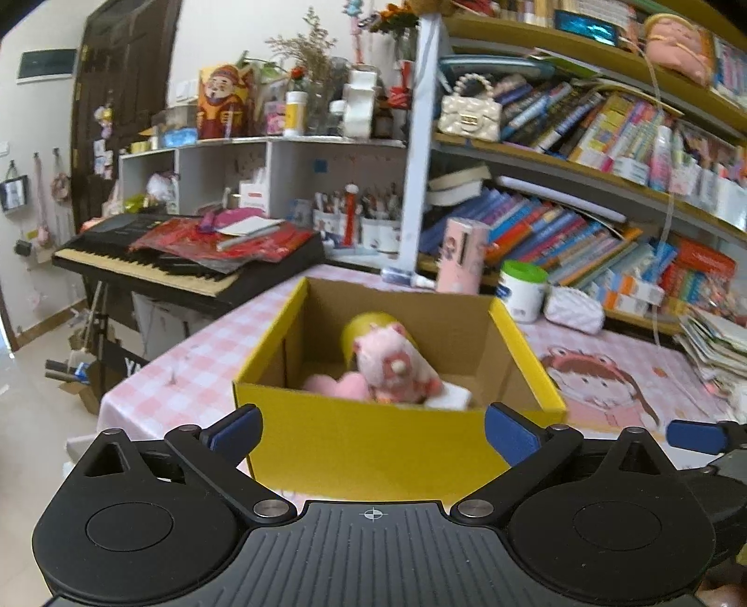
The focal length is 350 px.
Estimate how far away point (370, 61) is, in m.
0.801
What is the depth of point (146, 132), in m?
1.008
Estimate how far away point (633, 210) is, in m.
0.659
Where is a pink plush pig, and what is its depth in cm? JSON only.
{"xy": [395, 371], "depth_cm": 32.3}
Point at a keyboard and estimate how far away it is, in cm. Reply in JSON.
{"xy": [97, 253], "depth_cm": 78.2}
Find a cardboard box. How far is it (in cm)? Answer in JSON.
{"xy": [327, 448], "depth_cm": 24.5}
